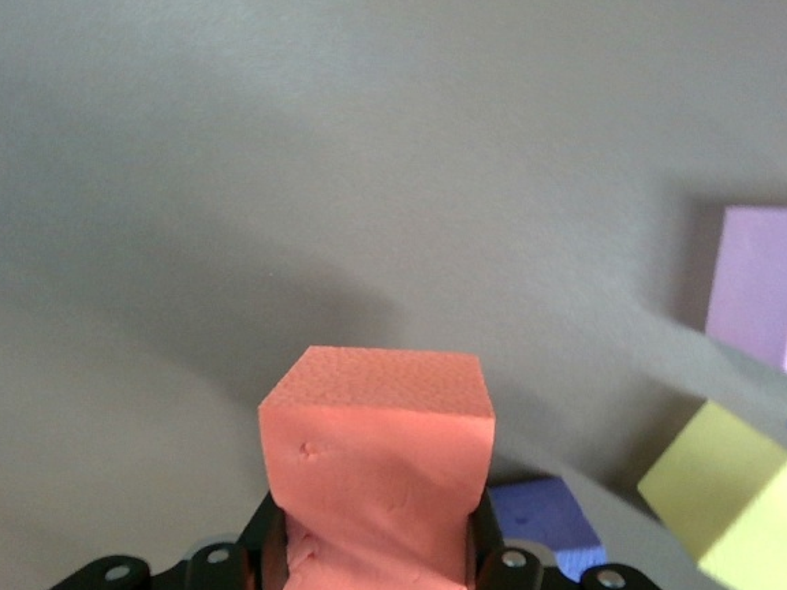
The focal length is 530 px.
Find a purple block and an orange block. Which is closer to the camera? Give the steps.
Purple block: pixel (778, 302), depth: about 20.8 cm
Orange block: pixel (379, 434), depth: about 12.9 cm
Compare the depths: 12.9 < 20.8
Closer to the camera: orange block
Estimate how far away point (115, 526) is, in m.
0.285
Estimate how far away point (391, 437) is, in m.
0.129
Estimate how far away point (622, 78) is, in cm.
23.5
